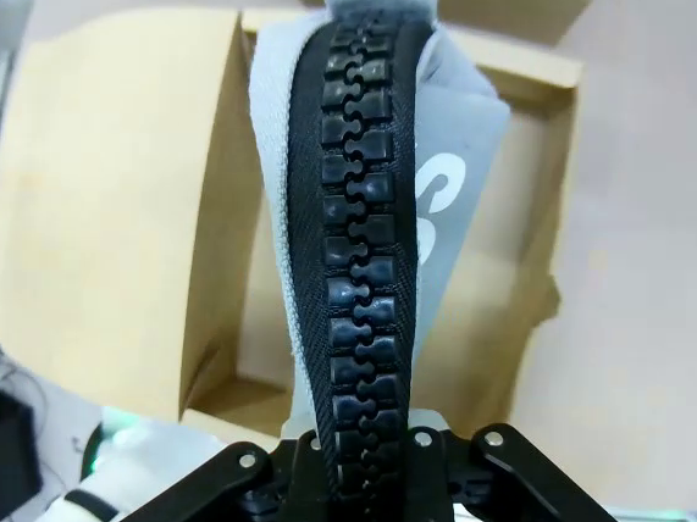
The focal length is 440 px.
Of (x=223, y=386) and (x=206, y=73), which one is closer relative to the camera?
(x=206, y=73)

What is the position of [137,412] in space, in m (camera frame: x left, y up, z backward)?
(0.128, -0.091, -0.237)

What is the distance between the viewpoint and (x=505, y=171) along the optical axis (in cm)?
27.5

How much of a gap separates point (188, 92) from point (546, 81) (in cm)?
18.3

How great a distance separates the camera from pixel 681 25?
241 millimetres

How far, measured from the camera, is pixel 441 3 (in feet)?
0.810

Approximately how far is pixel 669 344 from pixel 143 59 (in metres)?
0.402

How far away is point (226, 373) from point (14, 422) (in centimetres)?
176.5

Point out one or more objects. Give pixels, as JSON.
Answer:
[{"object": "grey pouch", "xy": [462, 183]}]

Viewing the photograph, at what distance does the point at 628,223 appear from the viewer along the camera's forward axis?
0.872 feet

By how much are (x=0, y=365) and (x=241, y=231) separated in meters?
1.926

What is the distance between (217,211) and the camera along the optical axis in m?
0.243

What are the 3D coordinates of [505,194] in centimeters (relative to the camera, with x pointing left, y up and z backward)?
(-10.3, 4.4, -27.6)

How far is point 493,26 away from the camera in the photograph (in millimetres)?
262

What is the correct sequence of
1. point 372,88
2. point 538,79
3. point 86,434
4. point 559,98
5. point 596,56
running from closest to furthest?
point 372,88
point 538,79
point 559,98
point 596,56
point 86,434

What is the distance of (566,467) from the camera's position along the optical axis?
288 mm

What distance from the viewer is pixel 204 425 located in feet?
0.768

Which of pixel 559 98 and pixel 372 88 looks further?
pixel 559 98
